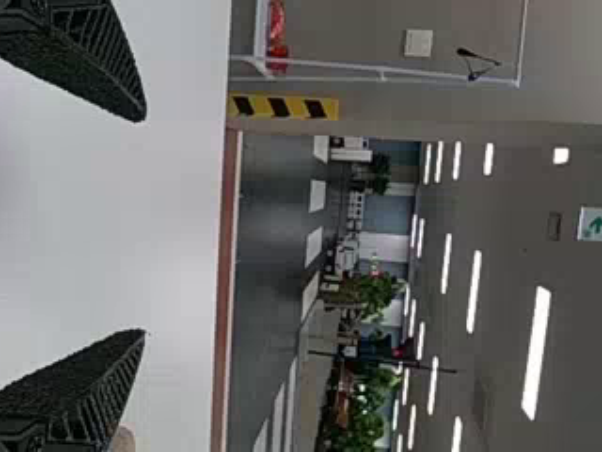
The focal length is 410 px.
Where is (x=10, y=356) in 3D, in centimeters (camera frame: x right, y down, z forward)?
(-17.5, 7.9, 24.7)

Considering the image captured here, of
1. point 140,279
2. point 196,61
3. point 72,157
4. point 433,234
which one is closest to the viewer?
point 72,157

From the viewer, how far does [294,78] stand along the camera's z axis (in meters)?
1.960

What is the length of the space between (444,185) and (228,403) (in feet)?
24.132

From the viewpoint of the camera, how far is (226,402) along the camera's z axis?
133.05 inches

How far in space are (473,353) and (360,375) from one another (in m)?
6.295

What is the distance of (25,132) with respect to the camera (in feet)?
0.804

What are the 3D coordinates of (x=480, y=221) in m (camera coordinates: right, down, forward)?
(2.768, -0.073, 6.203)

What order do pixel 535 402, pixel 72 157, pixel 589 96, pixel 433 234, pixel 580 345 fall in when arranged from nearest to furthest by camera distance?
1. pixel 72 157
2. pixel 589 96
3. pixel 580 345
4. pixel 535 402
5. pixel 433 234

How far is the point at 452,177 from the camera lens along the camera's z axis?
8.463 meters

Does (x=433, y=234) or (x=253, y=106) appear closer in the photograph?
(x=253, y=106)

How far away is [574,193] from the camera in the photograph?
11.109 ft

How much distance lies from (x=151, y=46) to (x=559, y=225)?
4066 millimetres

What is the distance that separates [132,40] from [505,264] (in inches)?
211.71

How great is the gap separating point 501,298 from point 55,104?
217.71 inches

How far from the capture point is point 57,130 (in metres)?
0.269

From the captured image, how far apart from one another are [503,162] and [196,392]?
569.1cm

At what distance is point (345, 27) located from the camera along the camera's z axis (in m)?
1.980

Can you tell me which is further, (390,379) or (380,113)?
(390,379)

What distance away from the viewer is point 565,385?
3236 mm

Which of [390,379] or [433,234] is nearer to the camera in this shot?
[433,234]

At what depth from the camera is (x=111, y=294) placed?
1.114ft

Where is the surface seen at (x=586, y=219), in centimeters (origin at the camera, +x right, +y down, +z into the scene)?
(191.7, -4.4, 267.8)
